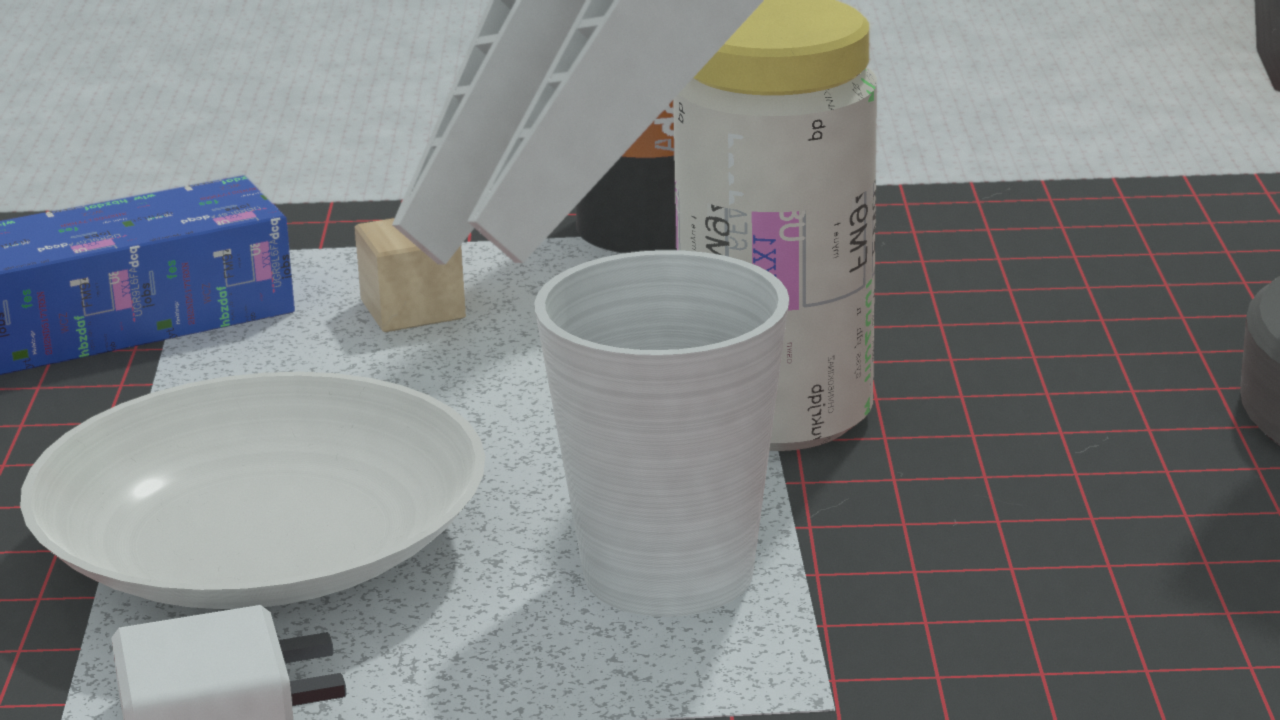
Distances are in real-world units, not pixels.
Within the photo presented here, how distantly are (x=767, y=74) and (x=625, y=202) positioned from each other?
0.207m

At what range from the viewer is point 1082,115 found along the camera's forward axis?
12.008 ft

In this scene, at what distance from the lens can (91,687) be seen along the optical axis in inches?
28.10

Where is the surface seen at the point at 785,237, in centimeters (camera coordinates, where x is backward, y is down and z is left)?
(-79.2, -3.8, -4.5)

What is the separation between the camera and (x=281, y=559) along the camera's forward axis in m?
0.768

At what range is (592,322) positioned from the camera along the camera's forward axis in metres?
0.752

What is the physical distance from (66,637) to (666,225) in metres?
0.323

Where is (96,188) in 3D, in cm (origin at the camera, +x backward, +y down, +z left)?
(-350.6, -23.6, 74.6)

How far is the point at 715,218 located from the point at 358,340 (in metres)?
0.177

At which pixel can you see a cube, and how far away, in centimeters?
(406, 280), 91.6 centimeters

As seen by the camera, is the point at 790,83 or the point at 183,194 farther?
the point at 183,194

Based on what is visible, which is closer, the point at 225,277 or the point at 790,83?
the point at 790,83

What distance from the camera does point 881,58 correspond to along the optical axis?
391.0 cm

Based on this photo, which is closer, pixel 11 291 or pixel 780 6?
pixel 780 6

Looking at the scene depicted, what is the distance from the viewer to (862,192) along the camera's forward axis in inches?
31.53

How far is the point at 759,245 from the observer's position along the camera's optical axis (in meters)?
0.794

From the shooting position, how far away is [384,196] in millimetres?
3450

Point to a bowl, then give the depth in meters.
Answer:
(253, 487), 0.810 meters

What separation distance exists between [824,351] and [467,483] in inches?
4.95
